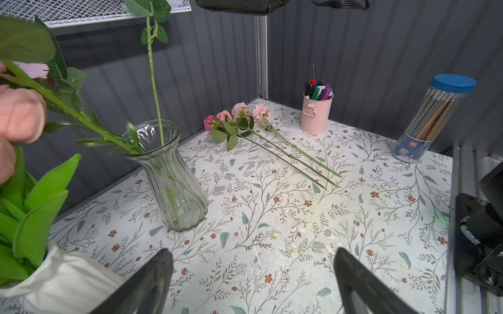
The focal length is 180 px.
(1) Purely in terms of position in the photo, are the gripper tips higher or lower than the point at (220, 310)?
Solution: higher
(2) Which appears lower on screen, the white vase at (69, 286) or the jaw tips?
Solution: the white vase at (69, 286)
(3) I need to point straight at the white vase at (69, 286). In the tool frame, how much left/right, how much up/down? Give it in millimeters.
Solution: 209 left, then 126 down
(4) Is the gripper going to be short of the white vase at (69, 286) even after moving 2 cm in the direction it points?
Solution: yep
